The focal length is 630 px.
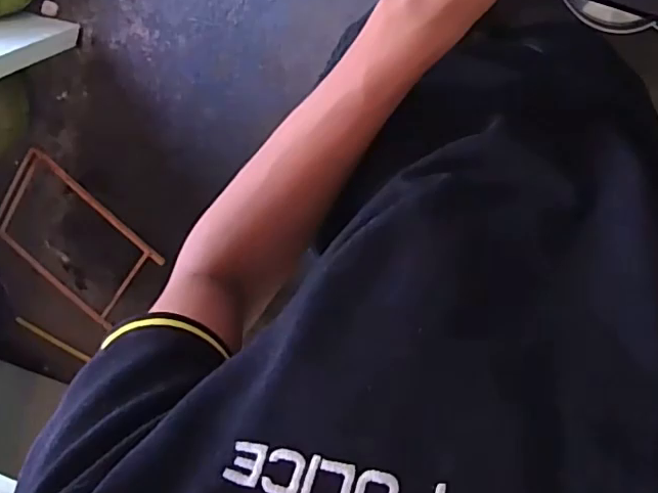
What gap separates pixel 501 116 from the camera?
0.39 meters

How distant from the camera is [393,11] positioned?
0.38 metres

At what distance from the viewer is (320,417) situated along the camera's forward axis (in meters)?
0.23

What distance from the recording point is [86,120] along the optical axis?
5.334 feet

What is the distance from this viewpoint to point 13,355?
6.690ft

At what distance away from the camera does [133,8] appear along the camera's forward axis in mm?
1448

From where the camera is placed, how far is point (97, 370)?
31.2 centimetres
